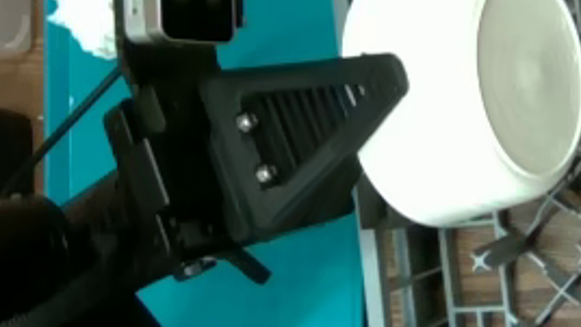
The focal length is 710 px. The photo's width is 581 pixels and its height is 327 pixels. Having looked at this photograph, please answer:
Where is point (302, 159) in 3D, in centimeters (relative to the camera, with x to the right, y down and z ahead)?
(0.5, -0.2, 26.4)

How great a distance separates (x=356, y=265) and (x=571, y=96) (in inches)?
9.25

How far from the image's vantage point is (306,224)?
288 mm

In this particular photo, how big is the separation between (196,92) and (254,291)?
0.277 m

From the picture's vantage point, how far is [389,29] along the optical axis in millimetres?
251

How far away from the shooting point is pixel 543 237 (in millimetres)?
404

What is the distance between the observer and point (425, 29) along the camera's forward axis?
0.240 meters

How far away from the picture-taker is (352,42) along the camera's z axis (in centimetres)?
26.5

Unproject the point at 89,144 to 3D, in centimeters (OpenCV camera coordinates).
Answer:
(-16.6, -1.6, 61.5)

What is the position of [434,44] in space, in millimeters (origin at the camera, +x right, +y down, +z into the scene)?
(50, -41, 237)

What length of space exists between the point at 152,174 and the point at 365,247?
14.2 centimetres

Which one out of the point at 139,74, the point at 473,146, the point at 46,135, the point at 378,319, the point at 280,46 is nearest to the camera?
the point at 473,146

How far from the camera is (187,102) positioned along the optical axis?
272 millimetres

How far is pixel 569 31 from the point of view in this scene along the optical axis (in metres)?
0.272

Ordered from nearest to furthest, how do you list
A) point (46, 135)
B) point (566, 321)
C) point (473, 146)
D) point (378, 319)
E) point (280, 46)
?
point (473, 146) → point (378, 319) → point (566, 321) → point (280, 46) → point (46, 135)

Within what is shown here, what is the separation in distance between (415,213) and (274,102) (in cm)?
6.9

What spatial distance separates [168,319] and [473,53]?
0.406 metres

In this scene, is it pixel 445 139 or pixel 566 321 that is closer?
pixel 445 139

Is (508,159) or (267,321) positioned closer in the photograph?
(508,159)

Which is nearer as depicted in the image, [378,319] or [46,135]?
[378,319]

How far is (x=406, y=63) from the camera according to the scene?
245 mm

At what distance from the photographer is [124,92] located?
23.40 inches

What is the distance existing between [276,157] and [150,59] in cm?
7.3
